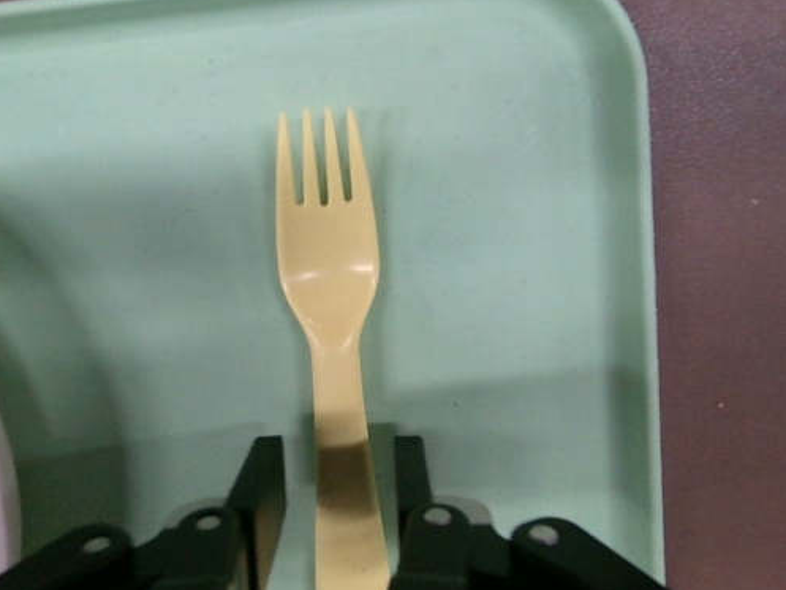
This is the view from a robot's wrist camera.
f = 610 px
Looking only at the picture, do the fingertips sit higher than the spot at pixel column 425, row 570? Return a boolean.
True.

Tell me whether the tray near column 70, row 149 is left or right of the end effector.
Left.

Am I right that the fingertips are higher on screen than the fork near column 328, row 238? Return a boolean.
False.

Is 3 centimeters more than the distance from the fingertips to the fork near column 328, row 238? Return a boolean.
False

